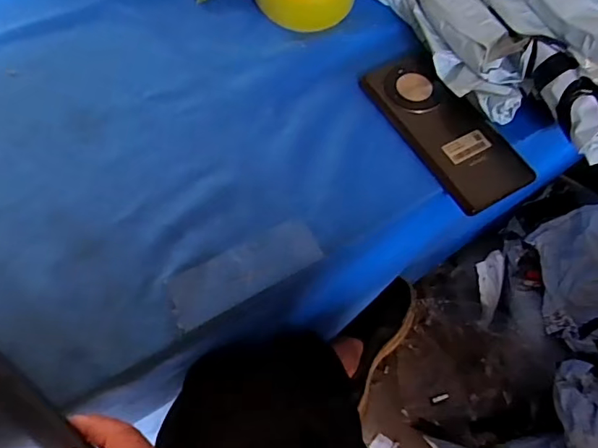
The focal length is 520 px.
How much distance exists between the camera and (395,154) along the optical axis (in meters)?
0.43

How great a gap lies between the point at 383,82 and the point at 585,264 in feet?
1.92

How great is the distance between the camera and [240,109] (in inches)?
18.13

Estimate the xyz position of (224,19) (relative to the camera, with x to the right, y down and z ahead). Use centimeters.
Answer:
(-7.3, -20.2, 51.4)

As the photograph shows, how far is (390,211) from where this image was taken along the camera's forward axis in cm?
41.3

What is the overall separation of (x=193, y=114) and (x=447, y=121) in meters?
0.22

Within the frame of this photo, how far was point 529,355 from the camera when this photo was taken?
0.88m

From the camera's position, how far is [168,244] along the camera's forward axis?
398 mm

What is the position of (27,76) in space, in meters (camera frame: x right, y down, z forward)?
(-0.243, -0.133, 0.480)

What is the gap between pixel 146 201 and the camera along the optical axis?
418 mm

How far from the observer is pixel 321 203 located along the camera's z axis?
1.356 feet

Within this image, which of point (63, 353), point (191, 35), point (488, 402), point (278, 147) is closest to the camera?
point (63, 353)

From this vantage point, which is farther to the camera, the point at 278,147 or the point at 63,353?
the point at 278,147

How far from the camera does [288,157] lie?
17.13 inches

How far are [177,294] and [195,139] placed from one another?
14.1 cm

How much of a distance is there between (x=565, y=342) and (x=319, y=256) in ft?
2.09

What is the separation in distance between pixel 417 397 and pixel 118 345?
2.357ft

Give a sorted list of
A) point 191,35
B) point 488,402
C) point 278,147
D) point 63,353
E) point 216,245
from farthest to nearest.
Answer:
point 488,402
point 191,35
point 278,147
point 216,245
point 63,353

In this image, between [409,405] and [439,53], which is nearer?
[439,53]

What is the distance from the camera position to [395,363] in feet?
3.19

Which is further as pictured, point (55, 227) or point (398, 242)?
point (398, 242)

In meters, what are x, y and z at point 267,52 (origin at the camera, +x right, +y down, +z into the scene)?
(-0.029, -0.162, 0.489)

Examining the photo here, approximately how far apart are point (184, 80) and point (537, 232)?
693 mm
